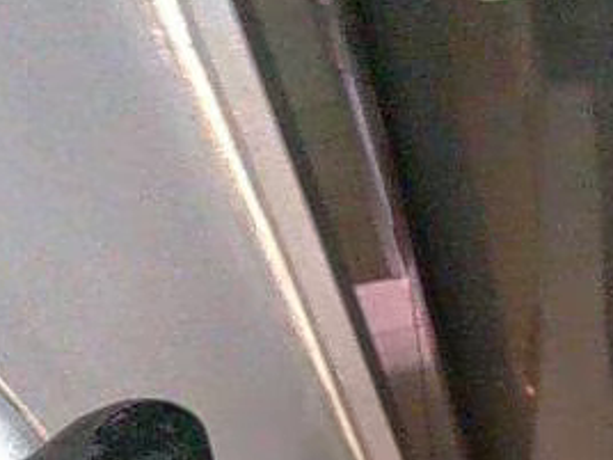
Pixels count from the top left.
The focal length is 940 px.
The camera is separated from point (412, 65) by two hundred seventy-three millimetres.
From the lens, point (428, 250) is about three hundred nineteen millimetres away.
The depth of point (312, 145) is two hundred eighty-four millimetres.
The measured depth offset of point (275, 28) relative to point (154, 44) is thirty-five millimetres.
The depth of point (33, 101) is one hundred sixty-nine millimetres.
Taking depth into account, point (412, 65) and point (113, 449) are two hundred seven millimetres apart.
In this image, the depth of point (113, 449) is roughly eighty-three millimetres.
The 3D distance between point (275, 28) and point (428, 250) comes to ninety-six millimetres.
